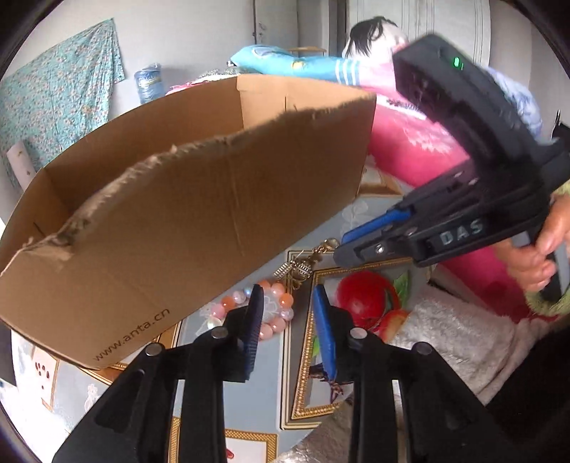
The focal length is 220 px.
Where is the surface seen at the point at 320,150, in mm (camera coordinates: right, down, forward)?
(23, -58, 134)

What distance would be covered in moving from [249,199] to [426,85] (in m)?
0.120

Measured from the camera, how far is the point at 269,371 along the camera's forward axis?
0.389ft

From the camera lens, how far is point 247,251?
146 millimetres

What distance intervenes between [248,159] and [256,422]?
0.147 meters

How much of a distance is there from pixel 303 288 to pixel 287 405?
3.32 inches

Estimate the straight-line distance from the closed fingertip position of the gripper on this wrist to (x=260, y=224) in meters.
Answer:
0.048

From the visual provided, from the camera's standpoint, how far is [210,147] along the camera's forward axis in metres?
0.084

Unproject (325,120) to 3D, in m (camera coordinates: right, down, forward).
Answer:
(0.025, -0.073, 0.118)

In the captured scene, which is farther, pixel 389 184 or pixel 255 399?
pixel 389 184

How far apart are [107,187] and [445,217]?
147 millimetres

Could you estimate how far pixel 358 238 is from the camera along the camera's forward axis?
140 millimetres

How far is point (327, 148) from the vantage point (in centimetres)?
13.7

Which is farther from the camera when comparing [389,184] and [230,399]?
[389,184]

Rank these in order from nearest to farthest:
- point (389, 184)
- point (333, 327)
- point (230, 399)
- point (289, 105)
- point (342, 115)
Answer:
point (333, 327)
point (230, 399)
point (342, 115)
point (289, 105)
point (389, 184)

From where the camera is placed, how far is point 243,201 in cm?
11.6

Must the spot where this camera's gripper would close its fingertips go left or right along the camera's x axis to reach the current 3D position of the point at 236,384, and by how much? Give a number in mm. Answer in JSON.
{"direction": "left", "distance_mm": 30}

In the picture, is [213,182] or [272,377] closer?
[213,182]

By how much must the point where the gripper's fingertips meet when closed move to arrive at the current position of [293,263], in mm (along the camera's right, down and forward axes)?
(7, -17, 39)

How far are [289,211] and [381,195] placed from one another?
0.135m

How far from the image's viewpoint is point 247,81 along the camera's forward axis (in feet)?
0.757

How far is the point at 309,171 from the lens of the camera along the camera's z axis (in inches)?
5.48

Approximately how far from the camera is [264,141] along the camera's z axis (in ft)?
0.326

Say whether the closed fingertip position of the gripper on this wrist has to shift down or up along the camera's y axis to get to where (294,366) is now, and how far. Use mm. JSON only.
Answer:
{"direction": "down", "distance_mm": 44}

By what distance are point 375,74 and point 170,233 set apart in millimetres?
726

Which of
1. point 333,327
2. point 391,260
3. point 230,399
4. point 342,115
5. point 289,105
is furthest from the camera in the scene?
point 289,105

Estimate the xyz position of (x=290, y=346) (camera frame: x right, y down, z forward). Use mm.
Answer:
(3, 69, 129)
